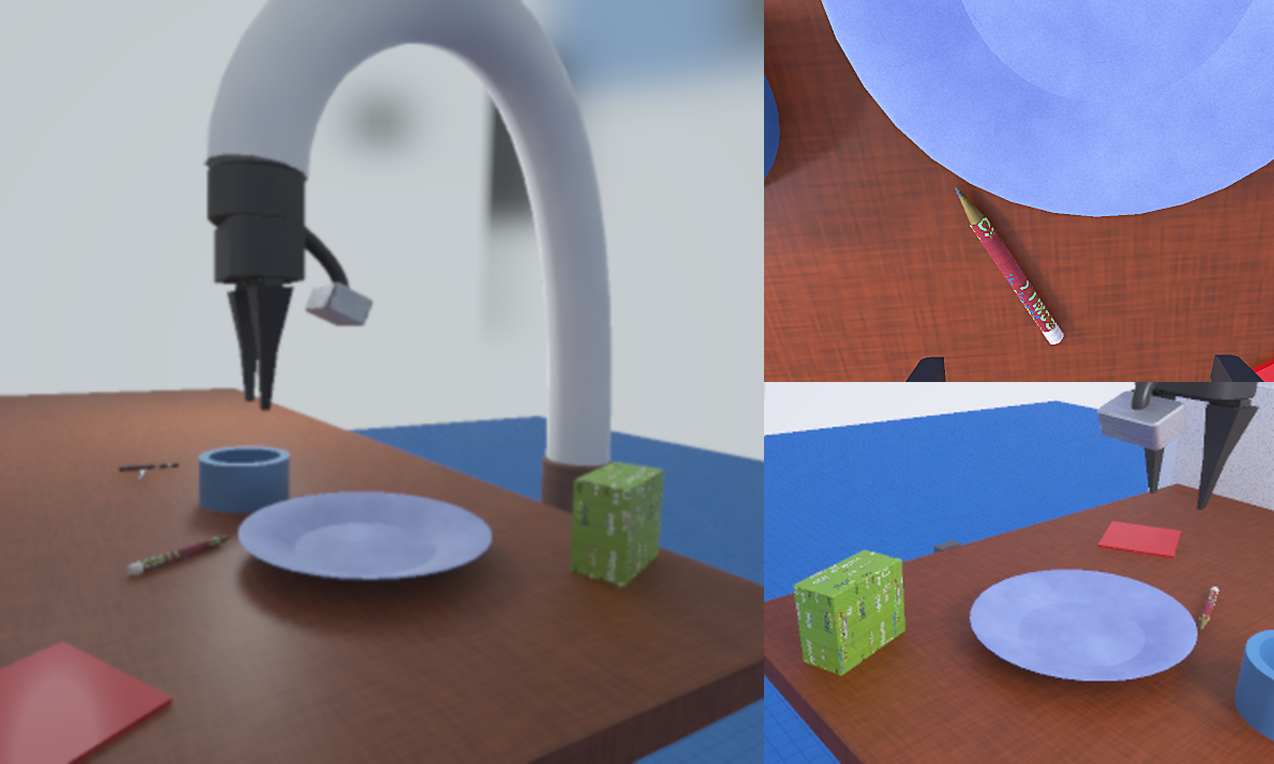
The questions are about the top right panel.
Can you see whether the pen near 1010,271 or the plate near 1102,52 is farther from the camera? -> pen
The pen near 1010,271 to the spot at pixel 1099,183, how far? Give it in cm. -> 6.2
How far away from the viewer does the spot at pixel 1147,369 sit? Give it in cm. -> 24.9
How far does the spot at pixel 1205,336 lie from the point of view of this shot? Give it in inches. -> 9.4
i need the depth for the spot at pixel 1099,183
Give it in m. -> 0.189
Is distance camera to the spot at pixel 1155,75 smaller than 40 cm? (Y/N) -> Y
